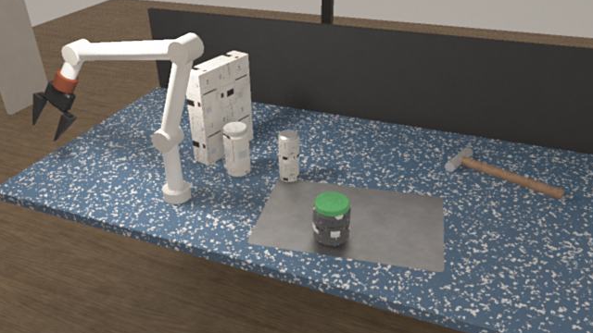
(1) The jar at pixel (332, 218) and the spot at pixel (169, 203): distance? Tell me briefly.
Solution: ~0.43 m
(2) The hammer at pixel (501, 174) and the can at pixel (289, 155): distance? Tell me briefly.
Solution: ~0.55 m
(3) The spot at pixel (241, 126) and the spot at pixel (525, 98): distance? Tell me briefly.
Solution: ~0.82 m
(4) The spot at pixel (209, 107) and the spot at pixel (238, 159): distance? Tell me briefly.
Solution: ~0.16 m
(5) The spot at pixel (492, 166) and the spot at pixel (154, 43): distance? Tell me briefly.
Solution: ~0.91 m
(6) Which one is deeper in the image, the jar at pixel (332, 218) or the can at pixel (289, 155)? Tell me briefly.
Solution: The can is further.
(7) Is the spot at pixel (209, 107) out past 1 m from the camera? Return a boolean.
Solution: true
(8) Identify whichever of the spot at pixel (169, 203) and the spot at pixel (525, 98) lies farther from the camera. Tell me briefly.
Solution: The spot at pixel (525, 98).
